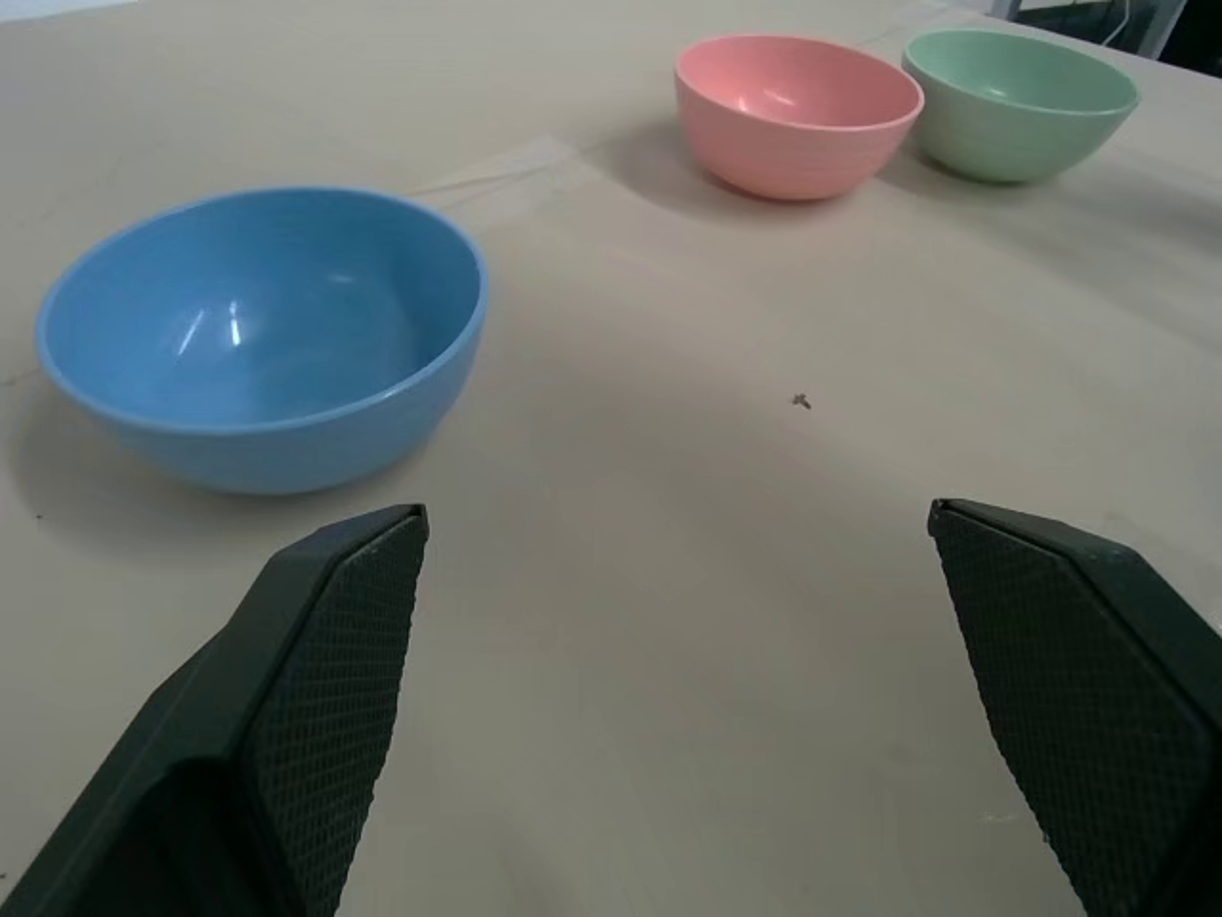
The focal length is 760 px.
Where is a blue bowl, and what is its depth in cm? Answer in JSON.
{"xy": [266, 327], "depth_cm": 28.7}
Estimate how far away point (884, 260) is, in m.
0.373
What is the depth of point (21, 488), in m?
0.240
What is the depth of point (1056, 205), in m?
0.427
